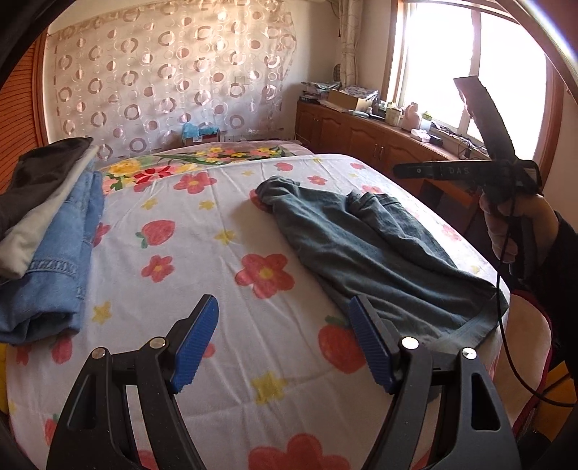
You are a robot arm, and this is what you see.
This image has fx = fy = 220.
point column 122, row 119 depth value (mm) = 1228
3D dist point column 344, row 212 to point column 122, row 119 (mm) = 1913
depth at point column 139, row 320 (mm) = 151
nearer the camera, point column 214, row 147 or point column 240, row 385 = point column 240, row 385
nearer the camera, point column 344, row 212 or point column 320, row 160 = point column 344, row 212
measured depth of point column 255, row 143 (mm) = 1331
